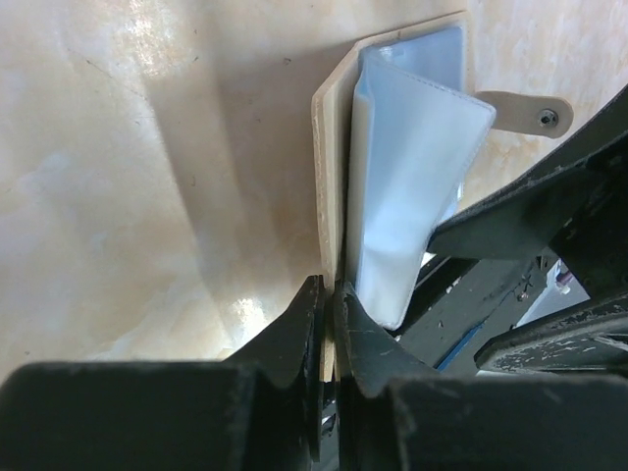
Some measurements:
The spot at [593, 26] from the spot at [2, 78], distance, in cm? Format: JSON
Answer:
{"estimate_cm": 37.6}
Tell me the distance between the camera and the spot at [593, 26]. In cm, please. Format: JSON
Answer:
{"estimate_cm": 31.2}
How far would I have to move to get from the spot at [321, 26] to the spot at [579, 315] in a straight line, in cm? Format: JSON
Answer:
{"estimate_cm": 13.0}
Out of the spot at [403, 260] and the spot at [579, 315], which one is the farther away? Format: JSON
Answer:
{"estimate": "spot at [403, 260]"}
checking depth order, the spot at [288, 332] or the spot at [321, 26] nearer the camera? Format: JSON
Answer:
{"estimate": "spot at [288, 332]"}
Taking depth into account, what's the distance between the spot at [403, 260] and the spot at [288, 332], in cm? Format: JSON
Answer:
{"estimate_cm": 8.3}
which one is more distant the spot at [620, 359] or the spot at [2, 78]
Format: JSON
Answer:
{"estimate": "spot at [620, 359]"}
